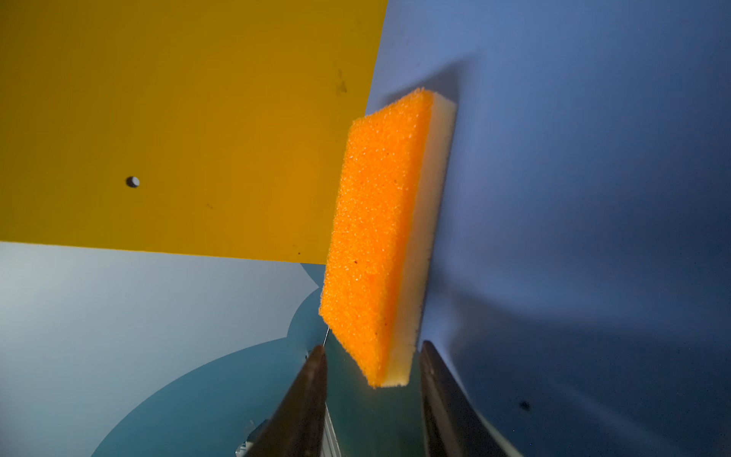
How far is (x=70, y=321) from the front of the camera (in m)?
0.400

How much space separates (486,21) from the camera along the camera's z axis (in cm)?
10.9

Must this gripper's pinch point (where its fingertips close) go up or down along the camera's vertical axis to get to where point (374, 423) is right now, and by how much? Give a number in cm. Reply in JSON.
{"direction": "down", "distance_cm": 23.0}

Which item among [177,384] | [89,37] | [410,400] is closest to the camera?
[89,37]

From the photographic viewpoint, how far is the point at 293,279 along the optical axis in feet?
1.783

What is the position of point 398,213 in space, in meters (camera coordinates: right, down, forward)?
(0.013, 0.002, 0.110)

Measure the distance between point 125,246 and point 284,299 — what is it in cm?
43.6

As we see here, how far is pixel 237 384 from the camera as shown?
560mm

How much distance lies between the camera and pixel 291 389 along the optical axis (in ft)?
0.235

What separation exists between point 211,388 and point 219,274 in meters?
0.252

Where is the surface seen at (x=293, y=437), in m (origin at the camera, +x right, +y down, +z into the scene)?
(-0.017, 0.049, 0.058)

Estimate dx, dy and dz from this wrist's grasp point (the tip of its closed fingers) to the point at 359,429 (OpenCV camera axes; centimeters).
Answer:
(-1.1, 26.1, 29.2)

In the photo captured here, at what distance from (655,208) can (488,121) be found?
56 mm

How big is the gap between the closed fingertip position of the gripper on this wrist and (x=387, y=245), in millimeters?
41

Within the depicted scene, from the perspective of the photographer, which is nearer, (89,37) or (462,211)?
(462,211)

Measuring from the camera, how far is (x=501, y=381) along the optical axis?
0.081m

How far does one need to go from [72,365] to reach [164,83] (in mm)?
550

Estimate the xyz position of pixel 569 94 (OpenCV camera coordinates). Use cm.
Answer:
(6.0, -3.2, 7.6)

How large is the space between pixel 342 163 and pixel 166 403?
62.3 centimetres

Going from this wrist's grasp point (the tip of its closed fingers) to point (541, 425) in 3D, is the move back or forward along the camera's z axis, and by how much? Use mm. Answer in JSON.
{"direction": "back", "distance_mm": 24}

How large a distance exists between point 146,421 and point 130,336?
190 millimetres

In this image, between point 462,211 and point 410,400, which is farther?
point 410,400

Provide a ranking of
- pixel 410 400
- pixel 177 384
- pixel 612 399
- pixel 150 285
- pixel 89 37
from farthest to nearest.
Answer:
pixel 177 384 → pixel 150 285 → pixel 410 400 → pixel 89 37 → pixel 612 399

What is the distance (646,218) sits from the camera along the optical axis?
0.058m

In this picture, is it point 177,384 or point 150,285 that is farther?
point 177,384

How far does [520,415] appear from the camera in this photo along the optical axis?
75 millimetres

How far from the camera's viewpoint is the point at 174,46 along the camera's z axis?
14.4 centimetres
